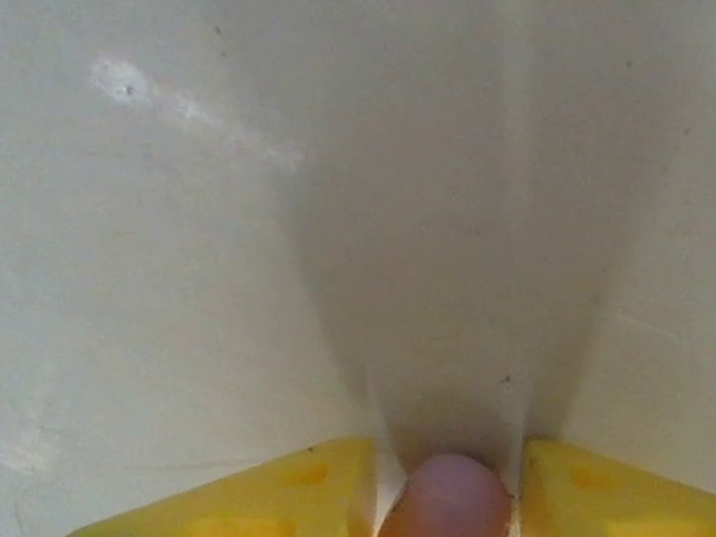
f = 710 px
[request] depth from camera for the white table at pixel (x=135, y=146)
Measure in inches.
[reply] 3 inches
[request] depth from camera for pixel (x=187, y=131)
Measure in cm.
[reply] 8 centimetres
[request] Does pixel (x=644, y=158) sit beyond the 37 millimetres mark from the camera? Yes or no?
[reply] yes
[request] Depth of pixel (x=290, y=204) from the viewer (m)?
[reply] 0.08 metres
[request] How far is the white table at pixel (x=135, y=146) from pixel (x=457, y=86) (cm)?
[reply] 4 centimetres
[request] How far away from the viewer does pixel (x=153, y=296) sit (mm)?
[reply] 91 millimetres
